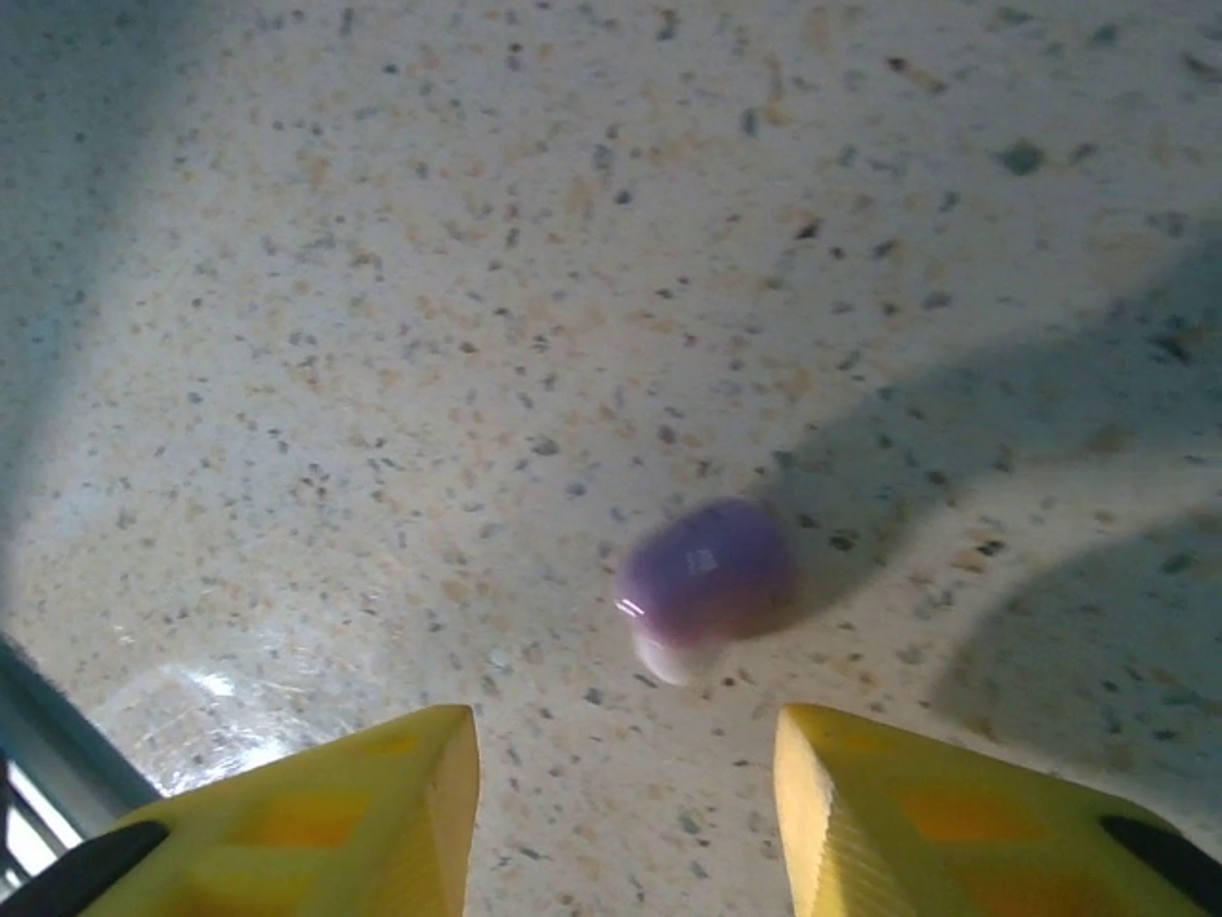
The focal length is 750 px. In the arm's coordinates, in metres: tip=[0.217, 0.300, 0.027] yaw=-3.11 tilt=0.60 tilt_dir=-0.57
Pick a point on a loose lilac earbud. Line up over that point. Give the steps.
Loose lilac earbud: pixel (707, 574)
Going straight down, the gripper lands at: (684, 690)
Gap right in the image ≈ 0.006 m
Gap up in the image ≈ 0.019 m
Image right, in the arm's axes = (cos(yaw), sin(yaw)) = (cos(-3.11), sin(-3.11)) = (-1.000, -0.032)
Image up, in the arm's axes = (-sin(yaw), cos(yaw)) = (0.032, -1.000)
Move = gap right × image right + gap up × image up = 0.006 × (-1.000, -0.032) + 0.019 × (0.032, -1.000) = (-0.005, -0.019) m
Target = tip + move = (0.217, 0.300) + (-0.005, -0.019) = (0.212, 0.281) m
Distance to move = √((-0.005)² + (-0.019)²) = 0.01965 m
Lined up before moving (within 0.02 m)? 0.01965 < 0.02, so yes
